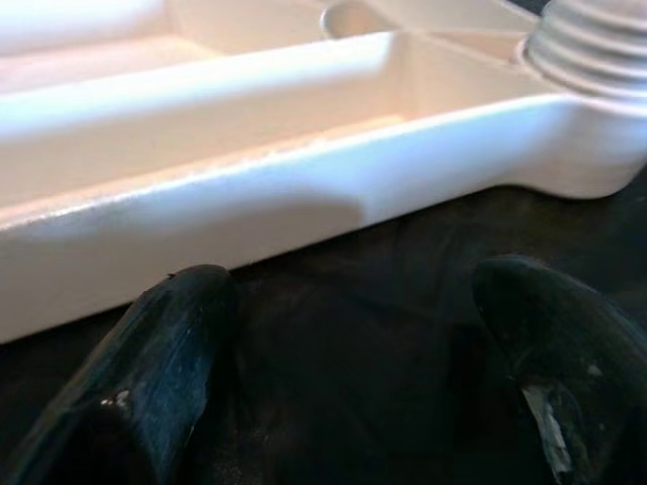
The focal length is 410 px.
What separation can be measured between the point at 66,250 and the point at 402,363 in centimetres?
8.0

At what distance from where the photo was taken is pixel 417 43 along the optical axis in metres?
0.162

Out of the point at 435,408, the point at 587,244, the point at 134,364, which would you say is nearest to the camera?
the point at 134,364

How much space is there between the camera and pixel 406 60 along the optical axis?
168 mm

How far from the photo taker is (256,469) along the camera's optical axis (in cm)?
8.2

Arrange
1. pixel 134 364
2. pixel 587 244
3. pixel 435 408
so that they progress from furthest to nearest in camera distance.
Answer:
pixel 587 244, pixel 435 408, pixel 134 364

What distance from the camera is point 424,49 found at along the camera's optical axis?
161mm

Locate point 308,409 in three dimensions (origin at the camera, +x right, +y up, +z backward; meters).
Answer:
(-0.003, -0.039, -0.091)

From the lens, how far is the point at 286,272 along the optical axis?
0.393 ft

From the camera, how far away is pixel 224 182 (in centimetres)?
9.1

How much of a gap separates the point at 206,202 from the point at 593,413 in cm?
8.2

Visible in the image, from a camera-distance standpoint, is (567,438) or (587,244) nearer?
(567,438)

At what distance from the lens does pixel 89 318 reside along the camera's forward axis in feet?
0.326

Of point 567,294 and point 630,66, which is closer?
point 567,294

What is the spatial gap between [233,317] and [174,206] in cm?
2.8

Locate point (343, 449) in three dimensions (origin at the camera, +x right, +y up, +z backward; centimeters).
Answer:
(0.5, -4.5, -8.5)

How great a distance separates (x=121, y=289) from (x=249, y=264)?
34mm

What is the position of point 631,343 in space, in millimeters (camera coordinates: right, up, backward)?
(46, -16, -60)

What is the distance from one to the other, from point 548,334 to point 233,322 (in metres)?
0.061

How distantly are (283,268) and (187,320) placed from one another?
0.167ft

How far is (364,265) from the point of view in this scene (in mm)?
122

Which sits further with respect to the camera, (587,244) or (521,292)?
(587,244)

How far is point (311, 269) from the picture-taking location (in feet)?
0.396
